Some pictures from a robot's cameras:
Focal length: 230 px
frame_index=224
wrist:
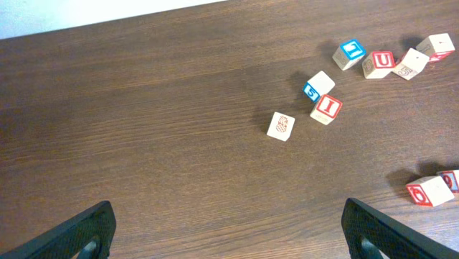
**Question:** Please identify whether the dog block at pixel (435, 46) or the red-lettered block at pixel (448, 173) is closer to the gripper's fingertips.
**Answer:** red-lettered block

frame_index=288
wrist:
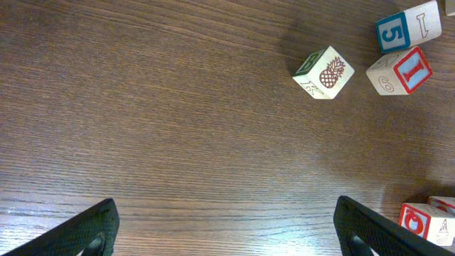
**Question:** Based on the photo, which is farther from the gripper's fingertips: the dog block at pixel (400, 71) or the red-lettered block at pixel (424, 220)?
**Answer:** red-lettered block

